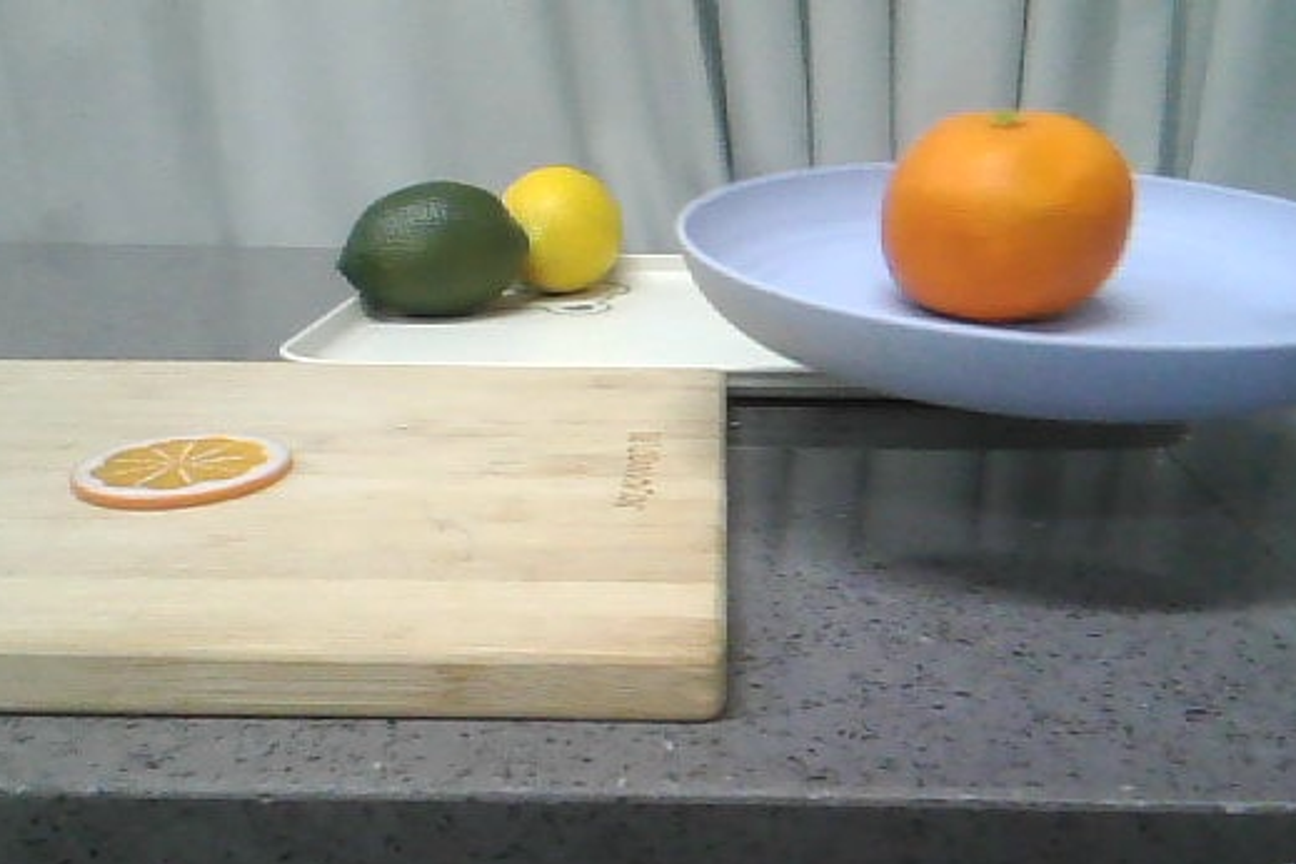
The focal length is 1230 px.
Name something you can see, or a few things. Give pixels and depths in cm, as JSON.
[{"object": "yellow lemon", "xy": [573, 223], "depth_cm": 64.0}, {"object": "green lime", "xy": [438, 248], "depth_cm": 58.5}]
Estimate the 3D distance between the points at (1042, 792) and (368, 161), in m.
0.739
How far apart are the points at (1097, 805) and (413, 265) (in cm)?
45.1
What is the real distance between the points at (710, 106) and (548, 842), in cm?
65.5
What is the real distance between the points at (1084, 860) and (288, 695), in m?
0.169
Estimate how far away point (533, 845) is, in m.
0.247
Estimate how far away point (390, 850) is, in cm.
24.8
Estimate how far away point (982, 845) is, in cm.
24.5
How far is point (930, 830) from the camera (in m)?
0.244
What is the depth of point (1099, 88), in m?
0.804
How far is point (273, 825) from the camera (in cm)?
24.6
